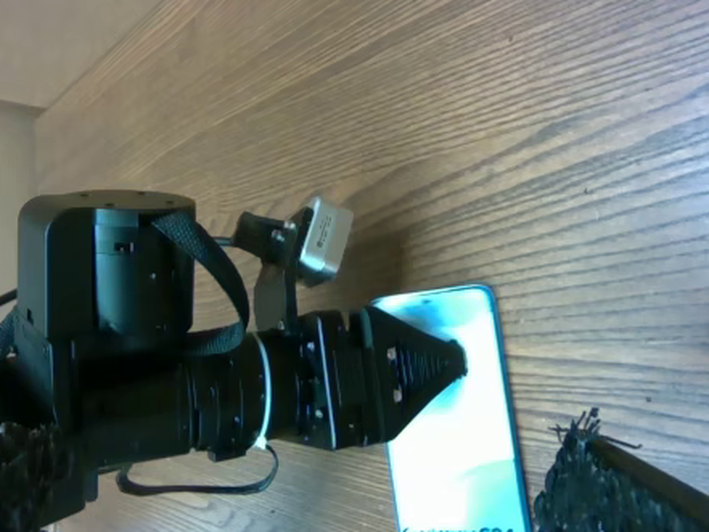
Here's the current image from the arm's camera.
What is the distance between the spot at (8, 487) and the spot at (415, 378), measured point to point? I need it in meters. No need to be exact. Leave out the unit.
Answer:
0.23
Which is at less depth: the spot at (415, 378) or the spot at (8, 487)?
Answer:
spot at (8, 487)
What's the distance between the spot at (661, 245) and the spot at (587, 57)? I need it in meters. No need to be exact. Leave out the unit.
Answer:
0.10
